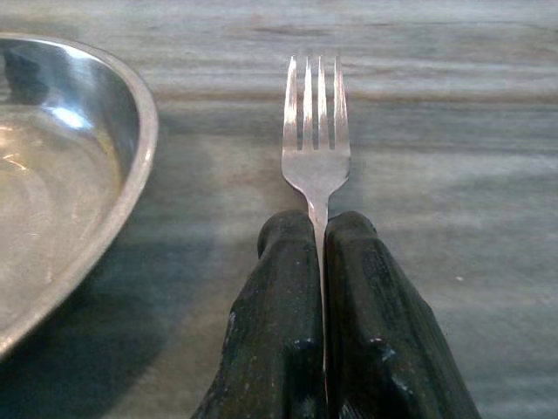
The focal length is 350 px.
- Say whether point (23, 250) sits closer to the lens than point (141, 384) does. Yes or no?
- no
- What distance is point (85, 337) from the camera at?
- approx. 85mm
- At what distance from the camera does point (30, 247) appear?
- approx. 105mm
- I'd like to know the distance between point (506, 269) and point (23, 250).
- approx. 139mm
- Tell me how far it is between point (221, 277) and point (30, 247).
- approx. 60mm
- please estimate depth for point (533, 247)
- approx. 102mm
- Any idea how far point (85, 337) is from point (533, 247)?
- approx. 124mm
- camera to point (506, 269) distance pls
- approx. 97mm
